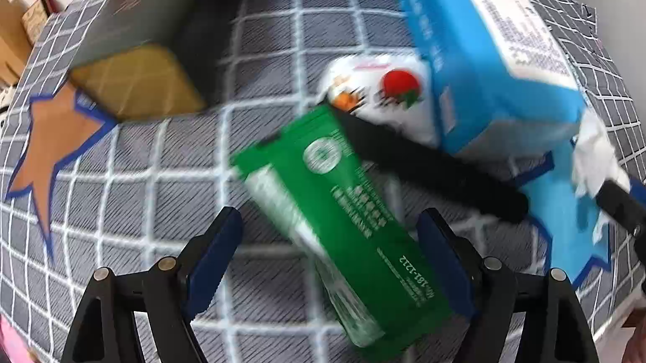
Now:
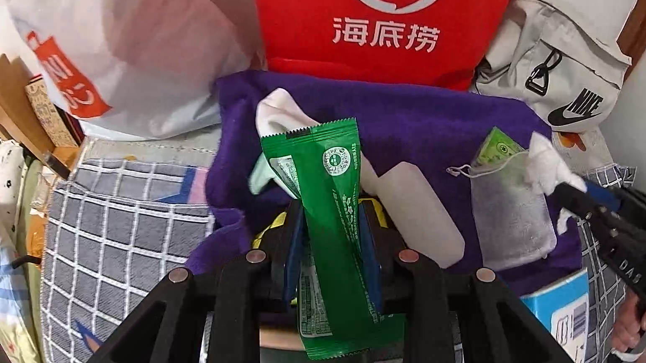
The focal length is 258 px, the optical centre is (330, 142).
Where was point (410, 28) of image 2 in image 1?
out of view
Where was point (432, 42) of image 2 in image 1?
out of view
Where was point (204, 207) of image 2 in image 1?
out of view
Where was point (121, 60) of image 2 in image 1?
out of view
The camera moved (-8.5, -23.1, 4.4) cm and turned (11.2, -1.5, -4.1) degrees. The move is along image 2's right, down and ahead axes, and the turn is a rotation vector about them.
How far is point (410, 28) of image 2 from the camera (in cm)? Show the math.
In image 1: out of view, so can't triangulate
Depth by eye ≈ 20.2 cm
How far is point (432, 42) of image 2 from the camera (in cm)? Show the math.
In image 1: out of view, so can't triangulate
Depth by eye ≈ 21.2 cm
